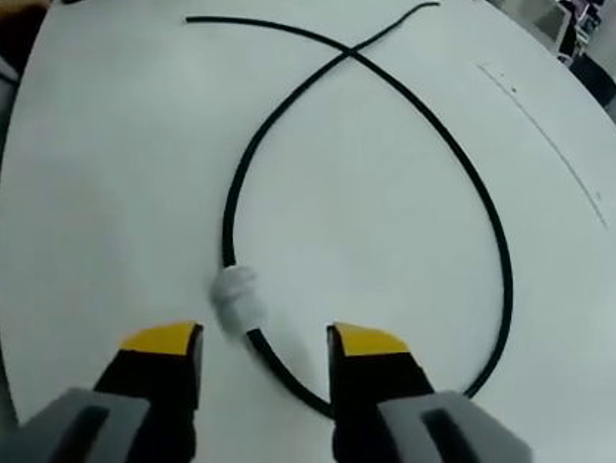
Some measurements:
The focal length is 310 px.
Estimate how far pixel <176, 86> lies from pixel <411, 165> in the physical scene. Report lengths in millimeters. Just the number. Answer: 203
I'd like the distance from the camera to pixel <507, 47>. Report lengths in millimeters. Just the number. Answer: 462
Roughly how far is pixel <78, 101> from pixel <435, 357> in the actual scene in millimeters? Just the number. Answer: 329
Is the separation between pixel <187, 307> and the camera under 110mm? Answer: No
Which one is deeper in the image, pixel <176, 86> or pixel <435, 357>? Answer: pixel <176, 86>
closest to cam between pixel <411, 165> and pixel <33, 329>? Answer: pixel <33, 329>
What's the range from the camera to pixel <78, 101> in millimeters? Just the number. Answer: 195
